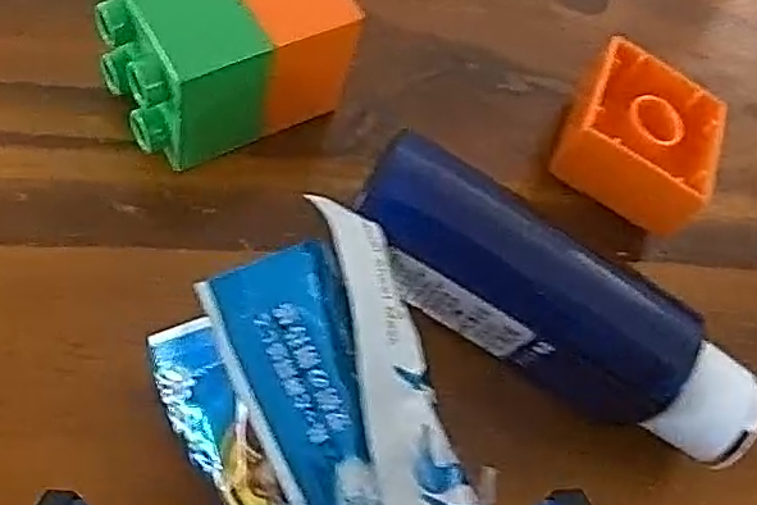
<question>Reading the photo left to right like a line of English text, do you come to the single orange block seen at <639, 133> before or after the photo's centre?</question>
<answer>after</answer>
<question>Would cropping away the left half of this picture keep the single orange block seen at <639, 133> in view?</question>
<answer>yes</answer>
